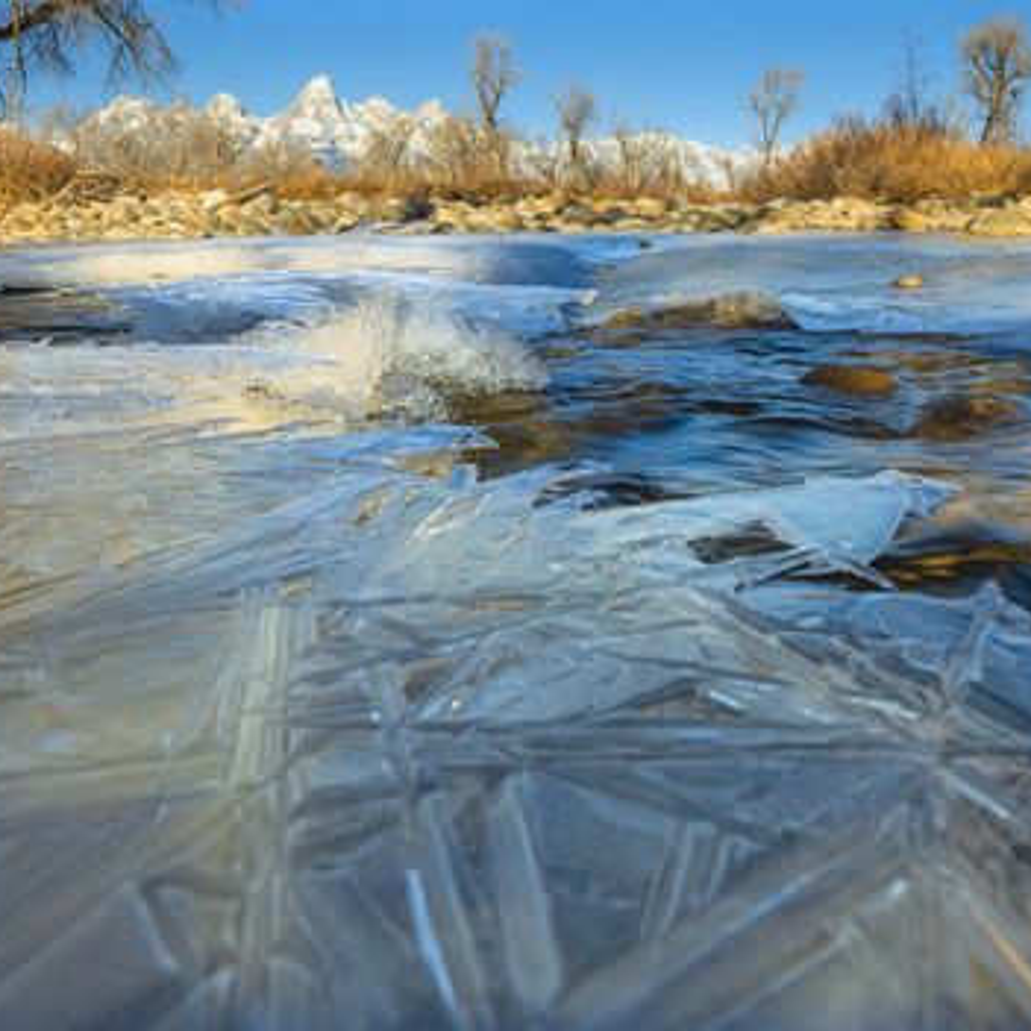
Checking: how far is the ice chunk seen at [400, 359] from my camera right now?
It's about 70.3 inches away.
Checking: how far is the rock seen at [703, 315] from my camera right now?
It's about 104.5 inches away.
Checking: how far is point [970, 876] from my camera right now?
It's about 26.1 inches away.
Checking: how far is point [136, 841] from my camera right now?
It's about 27.0 inches away.
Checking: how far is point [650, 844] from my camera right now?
It's about 27.0 inches away.
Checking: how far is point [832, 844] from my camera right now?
It's about 26.8 inches away.
